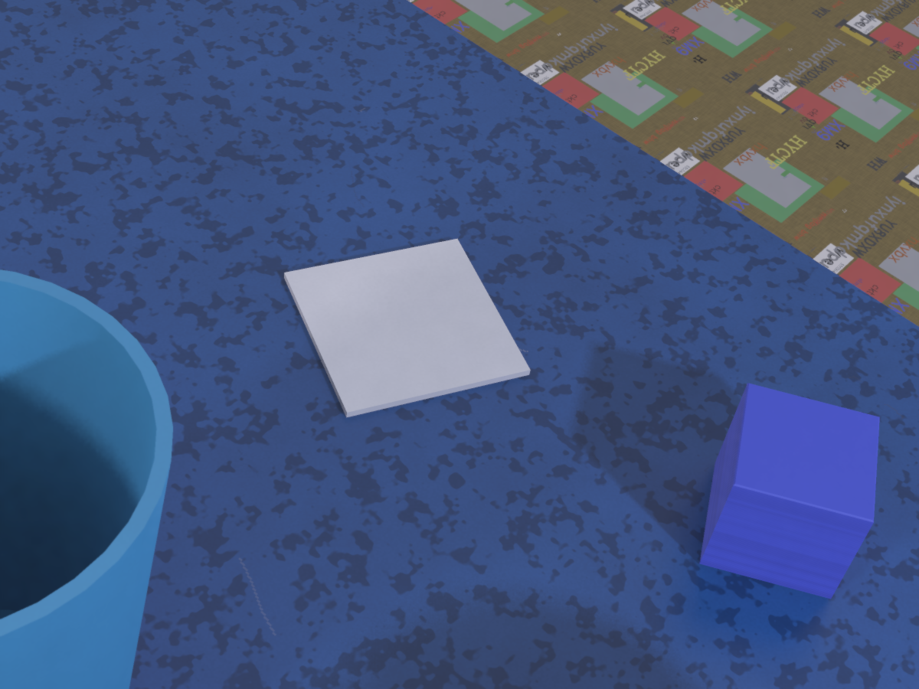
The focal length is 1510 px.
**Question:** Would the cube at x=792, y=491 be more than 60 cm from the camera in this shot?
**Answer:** no

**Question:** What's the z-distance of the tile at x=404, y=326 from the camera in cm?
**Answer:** about 44.2 cm

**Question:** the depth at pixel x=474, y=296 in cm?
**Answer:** about 45.4 cm

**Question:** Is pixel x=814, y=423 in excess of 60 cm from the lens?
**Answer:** no

